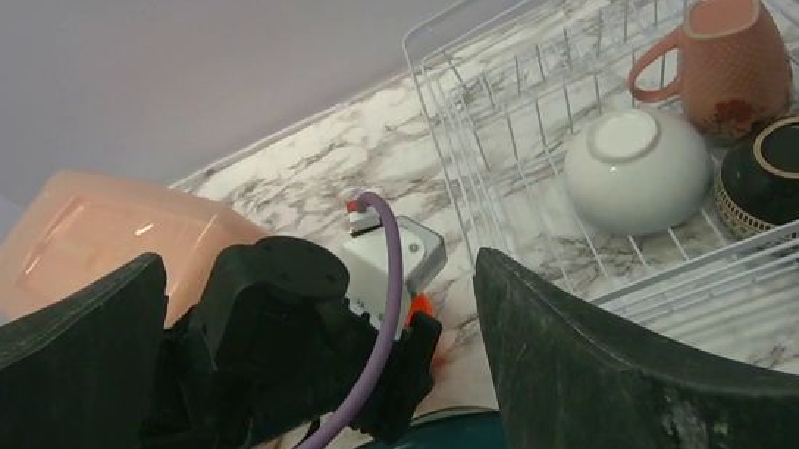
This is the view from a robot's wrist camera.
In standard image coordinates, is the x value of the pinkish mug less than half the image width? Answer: No
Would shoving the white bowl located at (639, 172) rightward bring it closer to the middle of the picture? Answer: No
